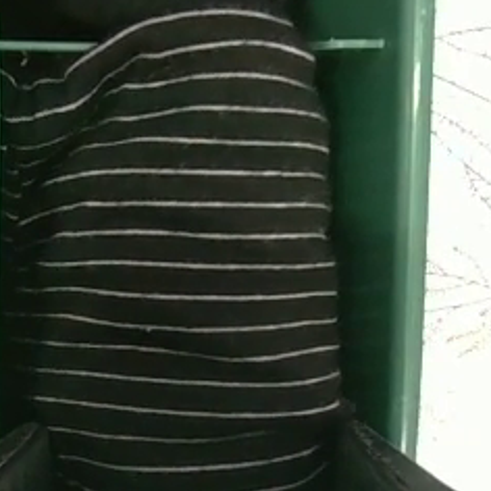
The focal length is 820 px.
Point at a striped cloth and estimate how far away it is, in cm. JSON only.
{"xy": [167, 194], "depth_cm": 13.0}
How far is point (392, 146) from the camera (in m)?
0.131
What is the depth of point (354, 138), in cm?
13.9
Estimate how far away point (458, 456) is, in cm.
25.7
